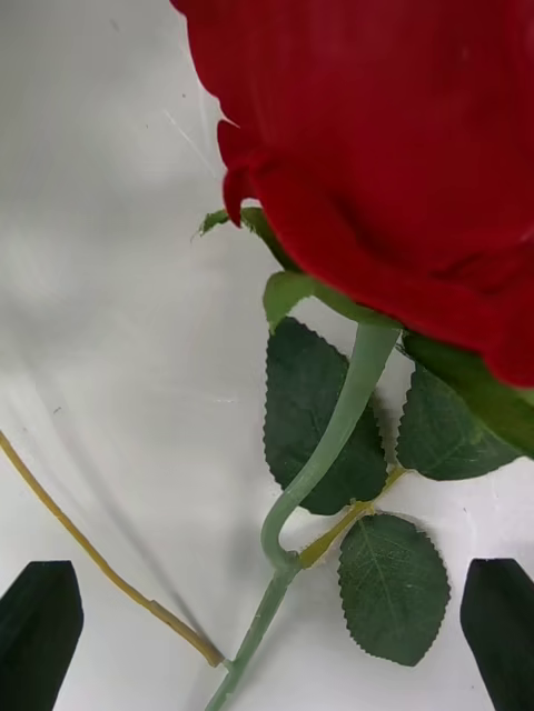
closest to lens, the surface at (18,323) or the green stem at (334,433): green stem at (334,433)
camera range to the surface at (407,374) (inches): 4
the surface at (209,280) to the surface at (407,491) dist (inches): 3
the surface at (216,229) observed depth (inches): 5
